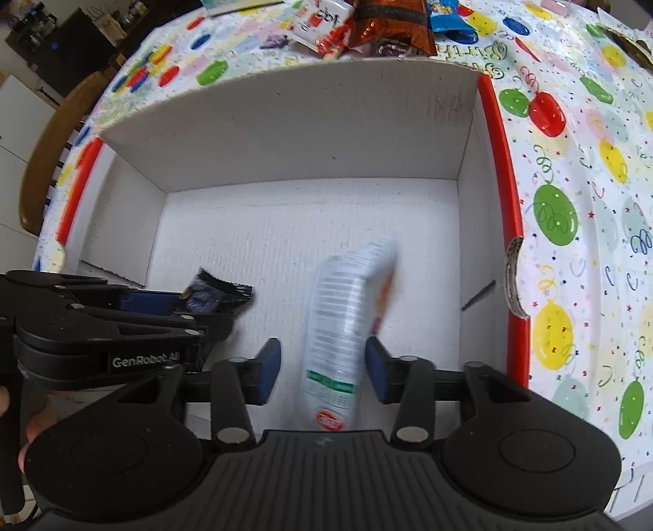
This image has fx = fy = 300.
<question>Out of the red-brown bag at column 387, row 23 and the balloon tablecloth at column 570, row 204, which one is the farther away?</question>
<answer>the red-brown bag</answer>
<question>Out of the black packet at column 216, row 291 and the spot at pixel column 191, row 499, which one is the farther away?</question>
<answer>the black packet at column 216, row 291</answer>
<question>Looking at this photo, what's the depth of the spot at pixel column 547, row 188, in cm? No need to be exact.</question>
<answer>about 19 centimetres</answer>
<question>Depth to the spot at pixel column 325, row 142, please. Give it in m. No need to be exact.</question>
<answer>about 0.20 metres</answer>
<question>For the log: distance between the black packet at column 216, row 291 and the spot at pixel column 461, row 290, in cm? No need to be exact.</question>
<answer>about 17 centimetres</answer>
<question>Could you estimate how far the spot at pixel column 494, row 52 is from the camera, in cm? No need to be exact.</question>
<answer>about 24 centimetres</answer>
